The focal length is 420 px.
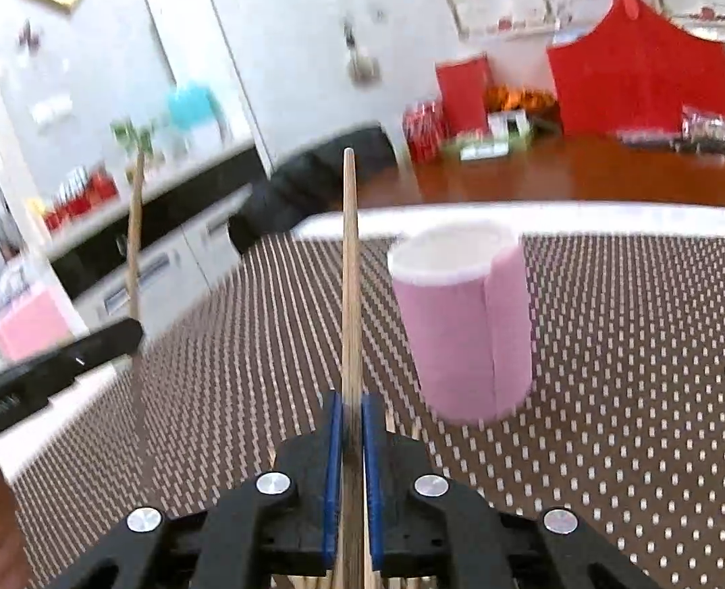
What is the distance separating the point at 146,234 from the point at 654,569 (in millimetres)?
1346

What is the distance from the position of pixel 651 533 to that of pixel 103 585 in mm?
228

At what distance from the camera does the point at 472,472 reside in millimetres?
226

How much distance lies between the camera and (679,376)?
0.221 m

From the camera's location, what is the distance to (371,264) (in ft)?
1.651

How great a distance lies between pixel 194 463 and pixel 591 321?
33.8 centimetres

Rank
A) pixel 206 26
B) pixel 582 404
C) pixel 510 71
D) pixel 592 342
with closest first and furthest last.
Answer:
1. pixel 582 404
2. pixel 592 342
3. pixel 510 71
4. pixel 206 26

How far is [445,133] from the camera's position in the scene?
3.056 feet

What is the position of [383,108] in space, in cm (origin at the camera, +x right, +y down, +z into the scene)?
(6.5, -56.9, 118.7)

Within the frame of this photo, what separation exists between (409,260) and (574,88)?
0.766 meters

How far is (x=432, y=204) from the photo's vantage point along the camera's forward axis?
0.622 m

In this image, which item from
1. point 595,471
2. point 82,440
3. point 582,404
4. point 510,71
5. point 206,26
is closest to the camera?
point 595,471

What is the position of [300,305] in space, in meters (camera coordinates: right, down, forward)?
(-0.070, 0.012, 0.467)

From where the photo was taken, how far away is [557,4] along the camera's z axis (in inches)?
29.97

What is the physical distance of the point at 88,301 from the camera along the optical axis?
1.009m

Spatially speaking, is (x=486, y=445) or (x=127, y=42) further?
(x=127, y=42)

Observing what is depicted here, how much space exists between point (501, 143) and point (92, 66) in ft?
4.889

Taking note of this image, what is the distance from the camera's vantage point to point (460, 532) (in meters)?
0.063

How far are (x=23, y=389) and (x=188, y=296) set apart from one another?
1257 millimetres

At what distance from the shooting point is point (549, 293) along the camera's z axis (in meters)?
0.349

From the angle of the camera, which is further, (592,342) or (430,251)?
(592,342)

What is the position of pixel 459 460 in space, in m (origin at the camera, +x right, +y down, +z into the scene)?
(0.060, 0.101, 0.237)
